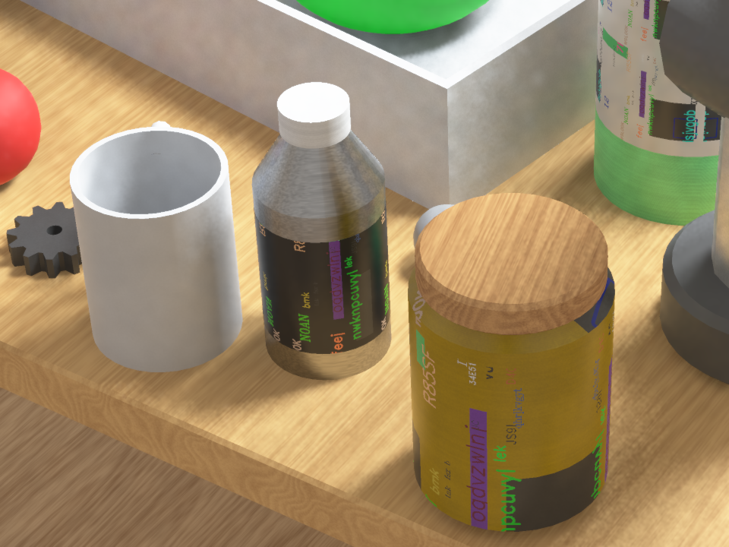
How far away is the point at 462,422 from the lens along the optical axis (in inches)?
33.46

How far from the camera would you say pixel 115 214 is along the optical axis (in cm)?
92.5

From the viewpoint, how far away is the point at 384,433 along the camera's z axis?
93.6 centimetres

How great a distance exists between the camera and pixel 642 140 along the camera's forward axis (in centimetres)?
102.3

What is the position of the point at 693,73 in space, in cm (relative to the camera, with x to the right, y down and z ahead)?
(13.4, -8.2, 89.6)

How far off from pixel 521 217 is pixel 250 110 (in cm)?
30.4

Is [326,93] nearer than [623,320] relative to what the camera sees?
Yes

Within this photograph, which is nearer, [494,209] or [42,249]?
[494,209]

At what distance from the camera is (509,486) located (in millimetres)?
863

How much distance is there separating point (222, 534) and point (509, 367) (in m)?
1.33

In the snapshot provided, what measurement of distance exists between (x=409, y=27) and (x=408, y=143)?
0.12 m

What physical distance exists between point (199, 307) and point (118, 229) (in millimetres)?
56

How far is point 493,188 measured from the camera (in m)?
1.07

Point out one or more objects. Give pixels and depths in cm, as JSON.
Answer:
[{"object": "jar", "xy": [511, 361], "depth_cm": 82.3}, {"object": "bottle", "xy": [322, 240], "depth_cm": 91.8}]

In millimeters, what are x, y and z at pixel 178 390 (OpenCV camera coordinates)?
(-82, 51, 964)

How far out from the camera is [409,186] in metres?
1.06

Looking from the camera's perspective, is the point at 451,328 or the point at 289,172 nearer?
the point at 451,328

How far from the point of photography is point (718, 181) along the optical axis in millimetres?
936
